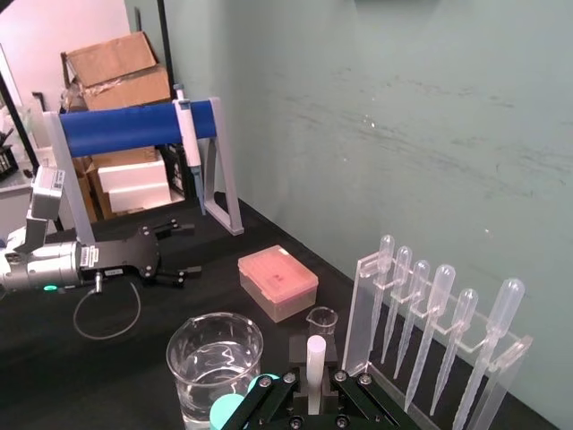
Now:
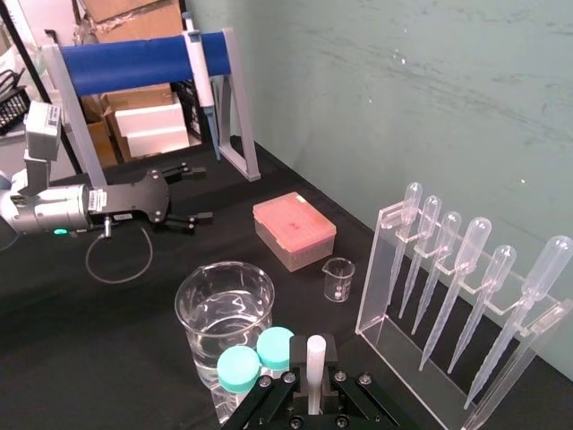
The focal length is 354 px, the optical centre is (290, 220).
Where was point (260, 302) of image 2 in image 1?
[248, 352]
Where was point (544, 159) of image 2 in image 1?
[503, 211]
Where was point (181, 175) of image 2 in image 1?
[170, 231]
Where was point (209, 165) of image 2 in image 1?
[197, 221]
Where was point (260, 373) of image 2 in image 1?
hidden
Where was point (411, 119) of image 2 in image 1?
[383, 176]
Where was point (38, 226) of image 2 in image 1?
[29, 282]
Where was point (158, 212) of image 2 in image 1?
[148, 267]
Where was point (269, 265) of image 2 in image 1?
[255, 316]
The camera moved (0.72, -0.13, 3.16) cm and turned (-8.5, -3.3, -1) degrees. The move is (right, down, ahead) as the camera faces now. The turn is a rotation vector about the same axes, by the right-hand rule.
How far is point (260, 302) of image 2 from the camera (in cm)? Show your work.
Same point in image 1: (248, 352)
Lens distortion: small
Without the rotation = (248, 352) rotated by (8.5, 3.3, 1) degrees = (268, 294)
Shift in x = 268 - 260 = 8 px, too small to triangulate
Depth: about 37.4 cm
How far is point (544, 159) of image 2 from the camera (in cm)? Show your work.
Same point in image 1: (503, 211)
Lens distortion: small
Without the rotation = (503, 211) rotated by (8.5, 3.3, 1) degrees = (536, 161)
Shift in x = 536 - 544 = -8 px, too small to triangulate
Depth: about 58.5 cm
